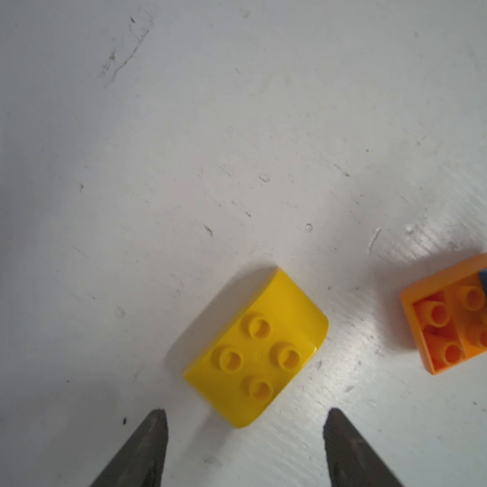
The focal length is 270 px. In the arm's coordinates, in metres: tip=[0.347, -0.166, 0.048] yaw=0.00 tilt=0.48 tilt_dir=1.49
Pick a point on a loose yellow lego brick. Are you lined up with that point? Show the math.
Loose yellow lego brick: at (258, 350)
Where the gripper would land: (228, 397)
Gap right in the image ≈ 0.012 m
Gap up in the image ≈ 0.018 m
Image right, in the arm's axes = (cos(yaw), sin(yaw)) = (cos(0.00), sin(0.00)) = (1.000, 0.000)
Image up, in the arm's axes = (-sin(yaw), cos(yaw)) = (0.000, 1.000)
Move = gap right * image right + gap up * image up = 0.012 * (1.000, 0.000) + 0.018 * (0.000, 1.000) = (0.012, 0.018) m
New position = tip + move = (0.347, -0.166) + (0.012, 0.018) = (0.359, -0.148) m
Length of the move = sqrt(0.012^2 + 0.018^2) = 0.022 m
Lined up (within 0.02 m)? 0.022 >= 0.02, so no
